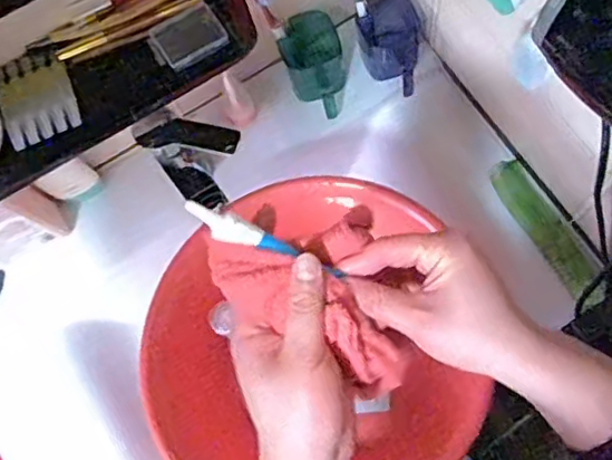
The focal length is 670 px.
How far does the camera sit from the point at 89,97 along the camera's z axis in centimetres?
62.9

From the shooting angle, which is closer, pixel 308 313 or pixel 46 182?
pixel 308 313

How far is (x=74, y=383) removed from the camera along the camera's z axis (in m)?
0.911

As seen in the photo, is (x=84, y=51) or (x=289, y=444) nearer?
(x=289, y=444)

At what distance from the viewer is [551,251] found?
2.729 ft

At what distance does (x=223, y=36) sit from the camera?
0.631 m

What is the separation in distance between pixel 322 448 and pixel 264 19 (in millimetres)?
573

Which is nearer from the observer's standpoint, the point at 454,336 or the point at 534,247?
the point at 454,336

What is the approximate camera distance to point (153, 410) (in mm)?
723

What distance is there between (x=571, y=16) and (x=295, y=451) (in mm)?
301

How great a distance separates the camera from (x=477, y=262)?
38.8 centimetres

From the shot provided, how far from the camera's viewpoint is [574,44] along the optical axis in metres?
0.387

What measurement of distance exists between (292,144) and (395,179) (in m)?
0.155

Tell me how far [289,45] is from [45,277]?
16.60 inches

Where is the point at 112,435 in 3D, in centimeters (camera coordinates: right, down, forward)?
(-23.6, 25.8, 91.1)

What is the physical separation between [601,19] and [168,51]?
396 millimetres

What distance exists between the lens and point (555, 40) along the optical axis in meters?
0.395

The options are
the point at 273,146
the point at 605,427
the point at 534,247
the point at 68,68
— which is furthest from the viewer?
the point at 273,146

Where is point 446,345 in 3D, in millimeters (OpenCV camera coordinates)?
(84, 68, 389)

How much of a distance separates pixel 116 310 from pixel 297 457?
59.3 cm

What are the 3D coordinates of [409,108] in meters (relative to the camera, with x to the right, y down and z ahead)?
(0.146, -0.167, 0.903)

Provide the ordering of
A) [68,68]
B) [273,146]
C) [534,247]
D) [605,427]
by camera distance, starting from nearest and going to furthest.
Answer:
[605,427] < [68,68] < [534,247] < [273,146]

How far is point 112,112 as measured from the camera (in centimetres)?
62.4
